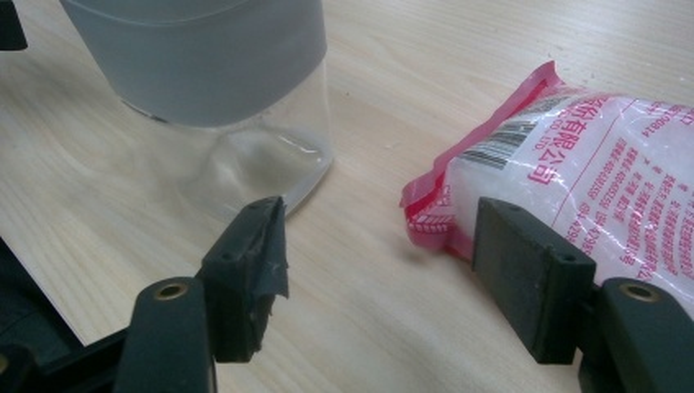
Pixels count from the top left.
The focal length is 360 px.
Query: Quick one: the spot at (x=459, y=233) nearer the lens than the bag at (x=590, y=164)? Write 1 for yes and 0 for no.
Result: 0
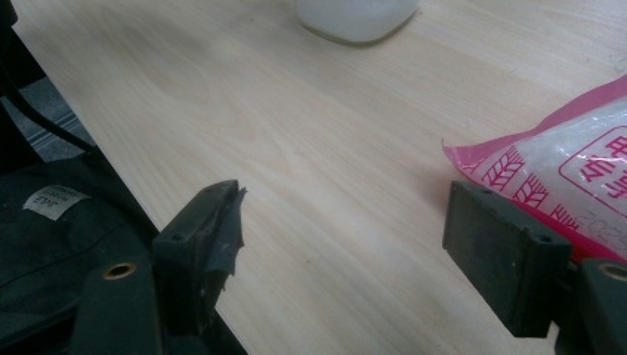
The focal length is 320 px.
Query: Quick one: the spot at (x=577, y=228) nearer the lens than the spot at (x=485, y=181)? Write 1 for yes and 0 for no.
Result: 1
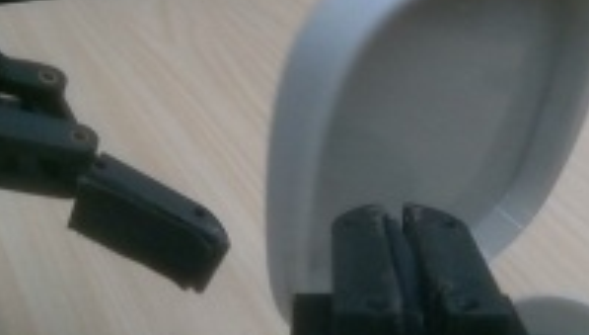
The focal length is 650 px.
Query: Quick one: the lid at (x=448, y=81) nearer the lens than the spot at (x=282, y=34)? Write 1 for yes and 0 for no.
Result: 1
